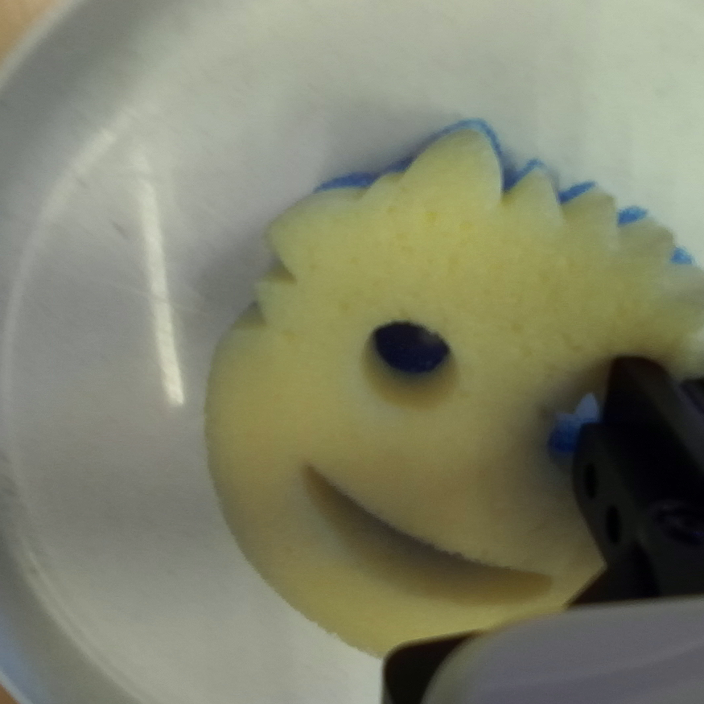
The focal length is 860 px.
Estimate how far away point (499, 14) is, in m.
0.167
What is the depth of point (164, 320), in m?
0.197
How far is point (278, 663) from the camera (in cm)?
24.0
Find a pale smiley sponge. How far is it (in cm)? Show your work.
Position in the image: (401, 514)
Opposite edges: (303, 613), (557, 195)
Size in the image = sqrt((557 - 303)**2 + (613 - 195)**2) = 489 px
True size ~ 9.7 cm
Distance from the camera = focal length * true size / size in the image = 860 * 9.7 / 489 = 17.1 cm
